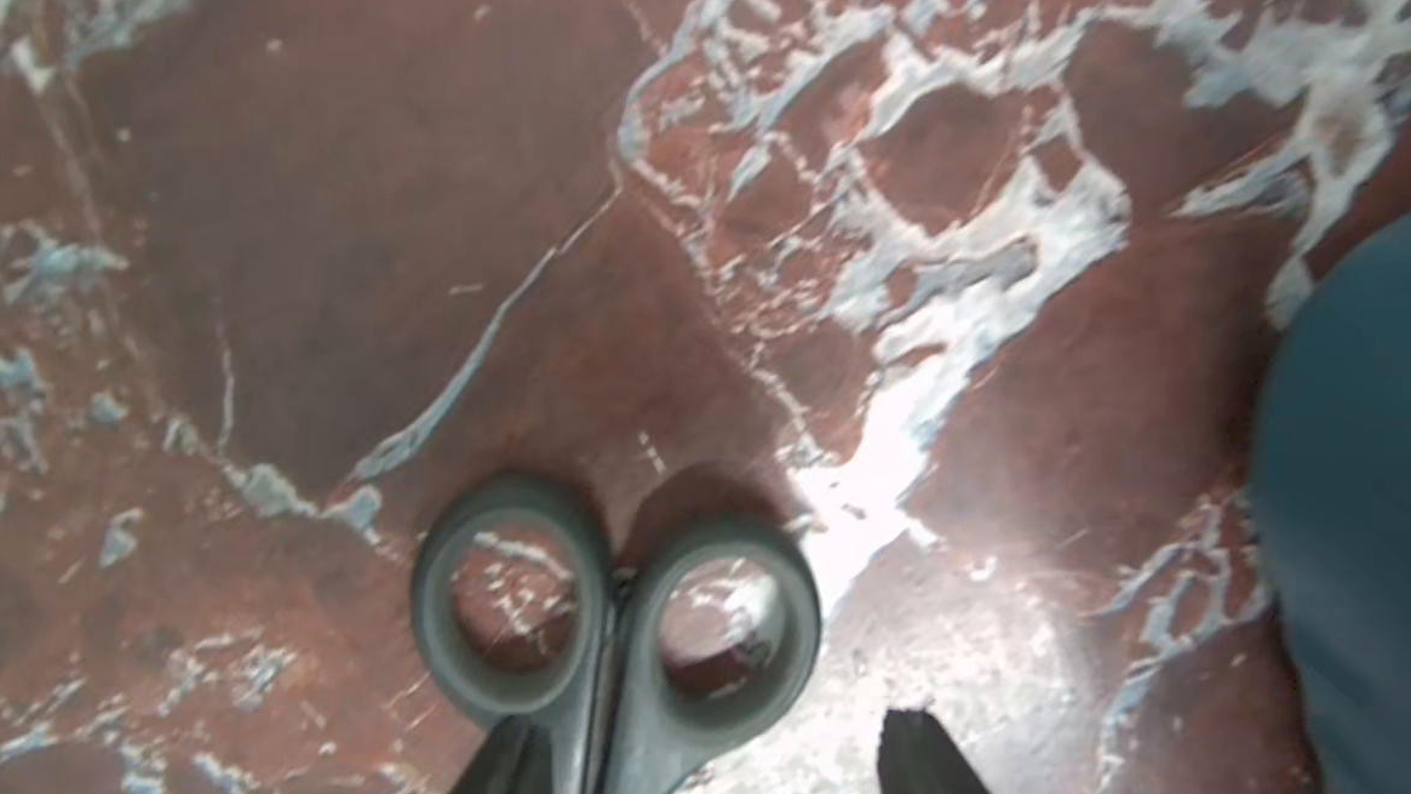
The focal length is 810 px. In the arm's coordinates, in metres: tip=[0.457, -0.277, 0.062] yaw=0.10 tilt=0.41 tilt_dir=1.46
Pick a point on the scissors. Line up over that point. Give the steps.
Scissors: at (613, 776)
Going straight down, the gripper lands at: (692, 589)
Error right in the picture ≈ -0.013 m
Error up in the picture ≈ -0.028 m
Picture right, in the arm's axes = (cos(yaw), sin(yaw)) = (cos(0.10), sin(0.10)) = (0.995, 0.100)
Picture up, in the arm's axes = (-sin(yaw), cos(yaw)) = (-0.100, 0.995)
Move = error right × picture right + error up × picture up = -0.013 × (0.995, 0.100) + (-0.028) × (-0.100, 0.995) = (-0.010, -0.029) m
New position = tip + move = (0.457, -0.277) + (-0.010, -0.029) = (0.447, -0.306) m
Length of the move = √((-0.010)² + (-0.029)²) = 0.031 m
Lined up already (within 0.02 m)? 0.031 ≥ 0.02, so no
